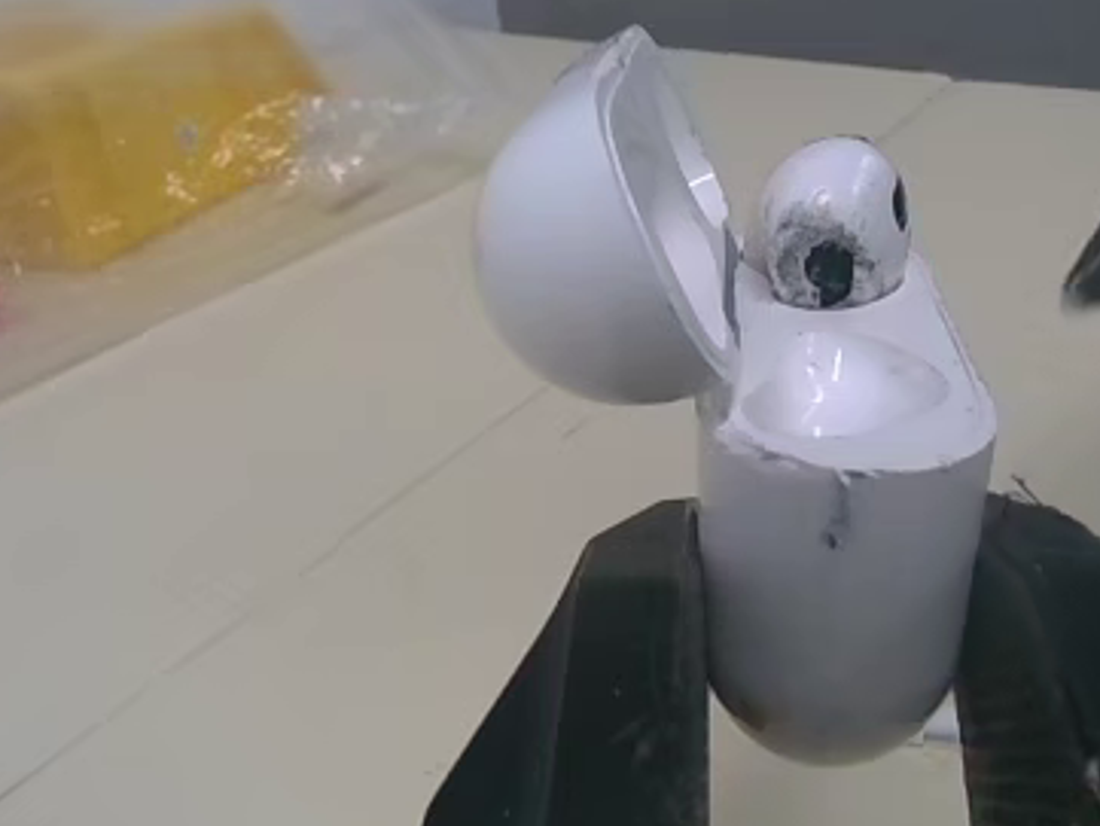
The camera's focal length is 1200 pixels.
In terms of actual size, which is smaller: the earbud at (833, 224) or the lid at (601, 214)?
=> earbud
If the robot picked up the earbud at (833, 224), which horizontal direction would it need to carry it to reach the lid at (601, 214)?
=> left
